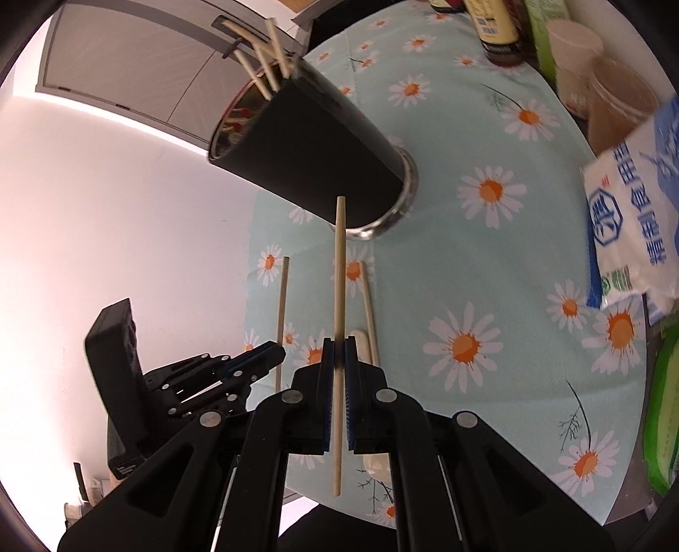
Quick one: the point at 165,293 nearer the lens than the point at 292,364? Write 1 for yes and 0 for no.
0

What distance separates the point at 175,277 from the camera?
about 125 cm

As seen in the photo, which lies farther from the camera: the point at 255,271 or the point at 286,451?
the point at 255,271

How far is the point at 212,235 from me, looking through this camera?
about 146 cm

How much is the distance from the point at 286,451 to the point at 216,393?
about 13 cm

For this image, determine the depth of the point at 216,393.
about 16 cm

